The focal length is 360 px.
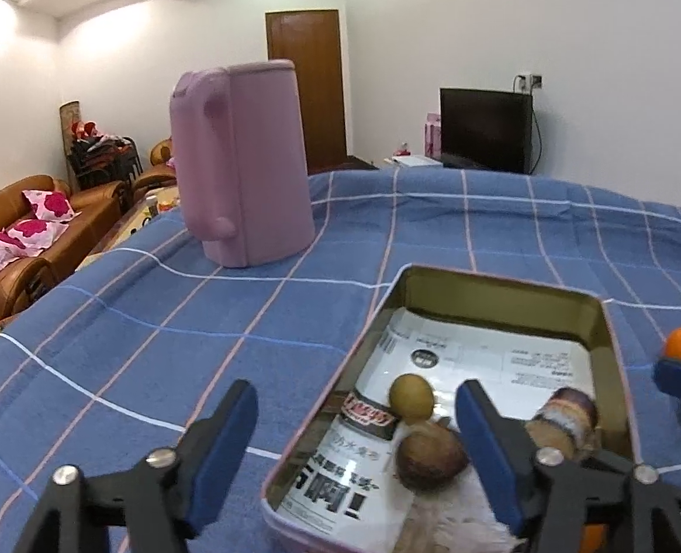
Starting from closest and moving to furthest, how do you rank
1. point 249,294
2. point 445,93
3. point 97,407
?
point 97,407 → point 249,294 → point 445,93

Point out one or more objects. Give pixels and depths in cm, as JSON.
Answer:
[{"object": "small yellow-green fruit", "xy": [412, 395], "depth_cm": 17.6}, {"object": "tall pink kettle", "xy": [242, 164], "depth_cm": 32.9}, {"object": "pink-rimmed tin tray", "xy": [618, 363], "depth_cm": 14.7}, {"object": "brown round fruit", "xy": [432, 459], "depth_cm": 13.0}]

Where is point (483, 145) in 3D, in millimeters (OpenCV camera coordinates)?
(750, -708, 1704)

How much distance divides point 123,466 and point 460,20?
2.489m

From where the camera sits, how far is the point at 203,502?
6.4 centimetres

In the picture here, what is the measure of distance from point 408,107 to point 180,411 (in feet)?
9.891

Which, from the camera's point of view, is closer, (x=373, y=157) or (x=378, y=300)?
(x=378, y=300)

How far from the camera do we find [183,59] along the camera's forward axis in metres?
3.259

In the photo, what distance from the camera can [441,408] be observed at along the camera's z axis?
192mm

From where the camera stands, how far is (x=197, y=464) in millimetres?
70

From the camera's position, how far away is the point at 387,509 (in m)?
0.140

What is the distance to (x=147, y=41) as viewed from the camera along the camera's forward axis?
9.875ft

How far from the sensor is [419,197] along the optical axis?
43.3 cm

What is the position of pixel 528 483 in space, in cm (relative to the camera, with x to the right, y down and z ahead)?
(4.2, 4.6, 6.2)

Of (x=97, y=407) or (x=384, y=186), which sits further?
(x=384, y=186)

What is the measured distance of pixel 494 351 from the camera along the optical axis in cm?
23.0

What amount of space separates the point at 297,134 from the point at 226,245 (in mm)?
142

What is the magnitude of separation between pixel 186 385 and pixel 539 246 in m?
0.381
